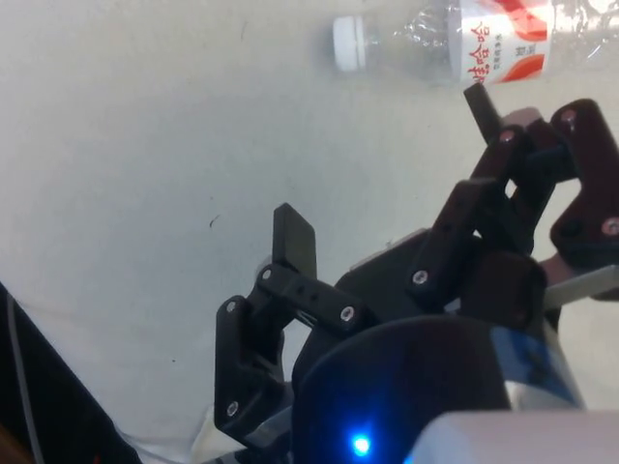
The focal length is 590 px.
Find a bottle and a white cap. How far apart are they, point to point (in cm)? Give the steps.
Bottle: pixel (467, 43), depth ≈ 32.9 cm
White cap: pixel (349, 41), depth ≈ 35.1 cm
Gap in the image plane ≈ 6.5 cm
Depth gap = 35.1 − 32.9 = 2.2 cm
Total distance = √(gap in the image plane² + depth gap²) = √(6.5² + 2.2²) = 6.9 cm
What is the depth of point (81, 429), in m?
1.050
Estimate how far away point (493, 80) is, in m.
0.346
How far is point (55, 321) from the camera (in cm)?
60.9
